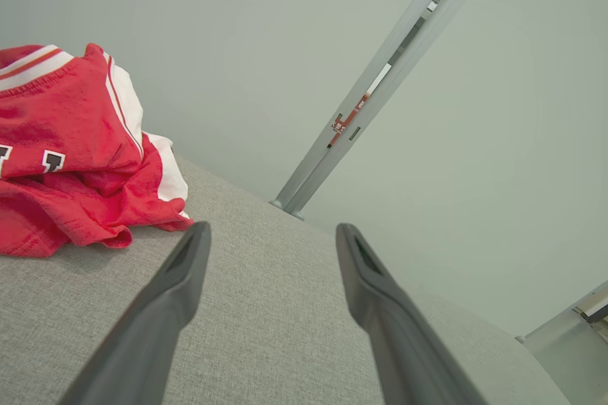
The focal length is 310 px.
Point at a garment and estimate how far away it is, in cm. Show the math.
Pixel: (20, 151)
Opposite edges: (7, 49), (30, 256)
Size in pixels = sqrt((30 - 7)^2 + (256 - 49)^2) = 208 px
Actual size: about 14.8 cm
Depth = focal length * actual size / size in pixels = 310 * 14.8 / 208 = 22.1 cm
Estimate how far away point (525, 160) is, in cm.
72.5
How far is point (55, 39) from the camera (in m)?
0.621
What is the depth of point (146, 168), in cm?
29.3
